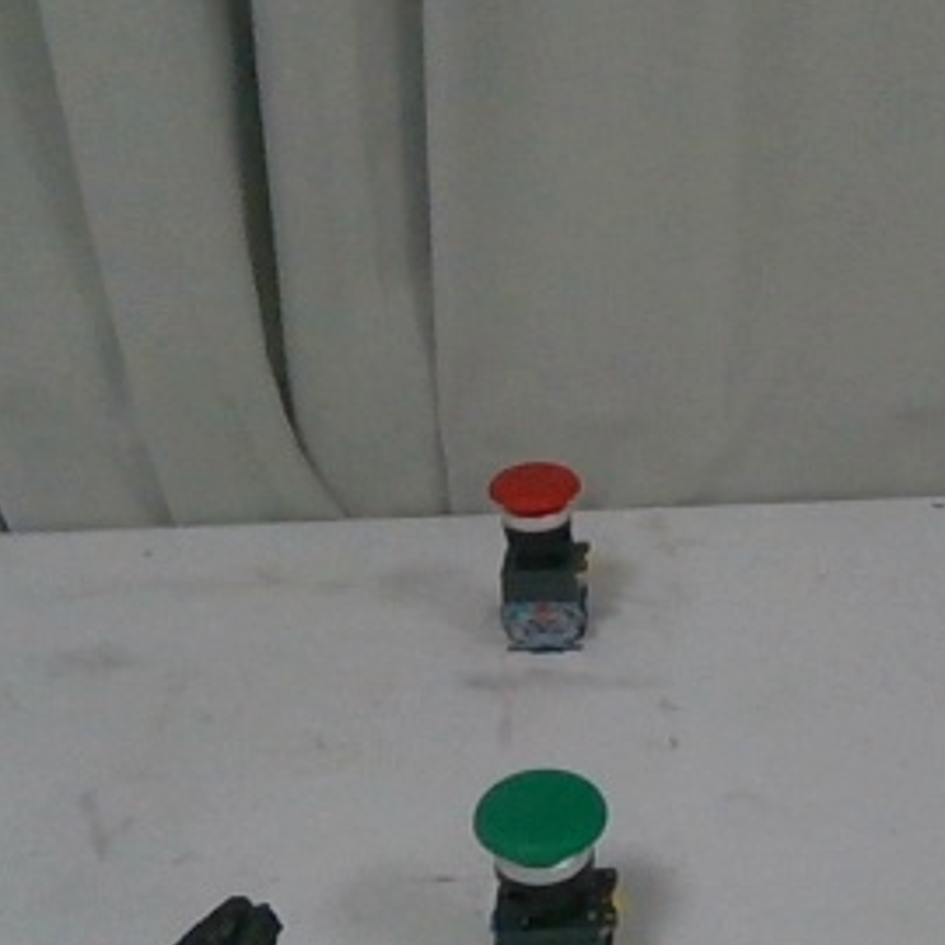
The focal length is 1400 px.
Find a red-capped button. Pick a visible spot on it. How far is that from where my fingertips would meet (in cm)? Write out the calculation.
Where the fingertips would meet: pixel (785, 903), depth ≈ 10.0 cm
Red-capped button: pixel (526, 488), depth ≈ 57.7 cm
Forward = object depth - fingertip depth = 57.7 - 10.0 = 47.7 cm
Right of the fingertips ≈ -7.0 cm
Down from the fingertips ≈ -6.5 cm
Straight-line distance = √(forward² + right² + down²) = √(47.7² + (-7.0)² + (-6.5)²) = 48.6 cm
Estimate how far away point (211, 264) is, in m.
0.611
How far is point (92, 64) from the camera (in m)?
0.558
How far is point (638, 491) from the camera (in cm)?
70.7
